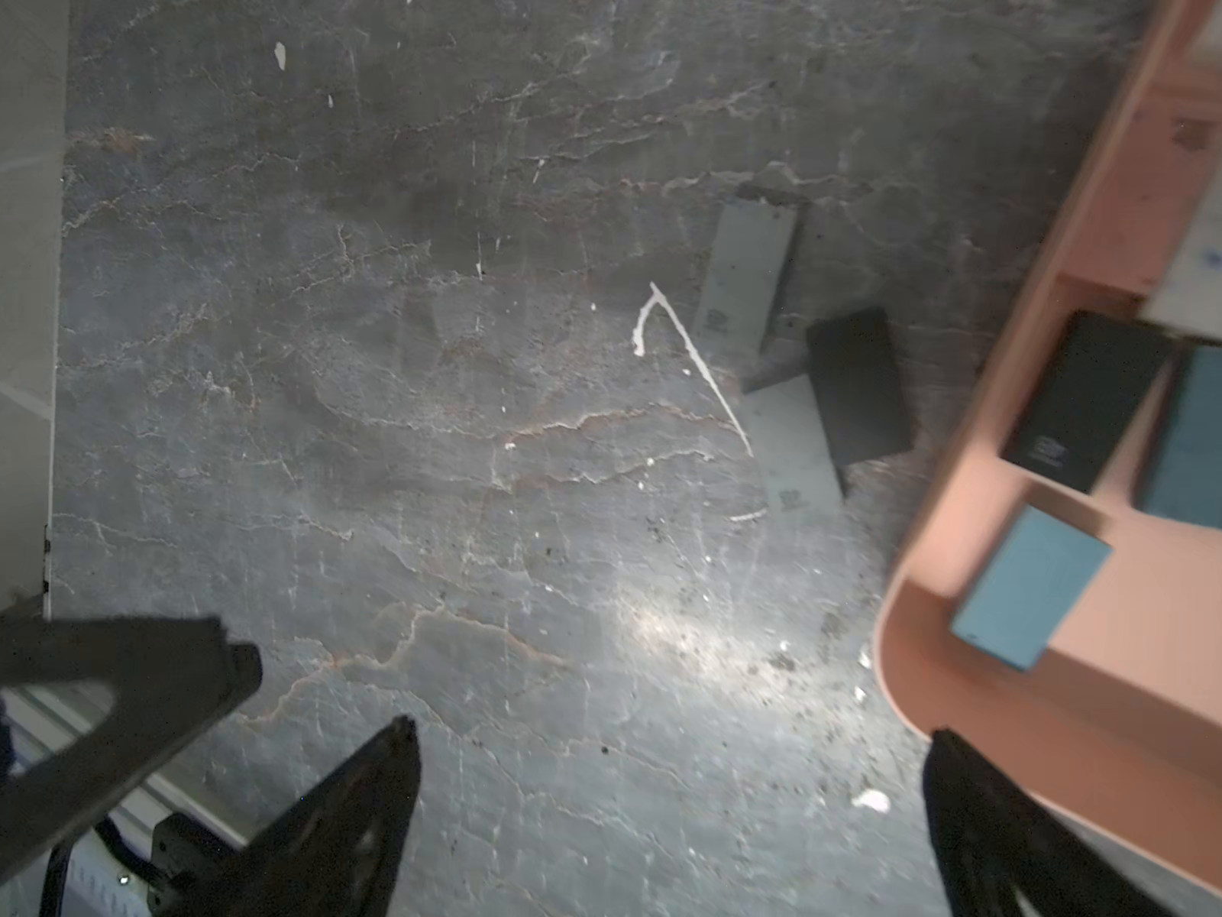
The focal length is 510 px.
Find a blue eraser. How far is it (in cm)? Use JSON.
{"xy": [1046, 562], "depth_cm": 15.8}
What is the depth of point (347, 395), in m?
0.24
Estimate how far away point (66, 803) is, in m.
0.08
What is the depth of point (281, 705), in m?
0.28
